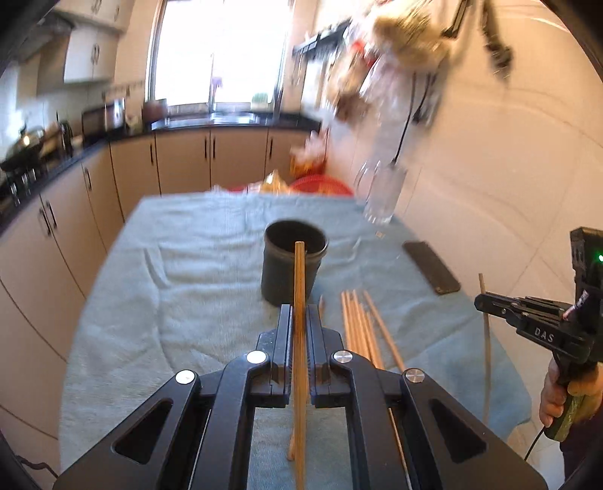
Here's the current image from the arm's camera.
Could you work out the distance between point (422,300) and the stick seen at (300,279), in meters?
Best guess: 0.330m.
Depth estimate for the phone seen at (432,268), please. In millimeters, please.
It's about 437mm away.
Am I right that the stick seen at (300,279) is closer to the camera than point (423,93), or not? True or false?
true
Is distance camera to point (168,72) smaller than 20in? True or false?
false
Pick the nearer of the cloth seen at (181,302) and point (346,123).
The cloth seen at (181,302).
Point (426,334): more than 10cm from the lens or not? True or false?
true
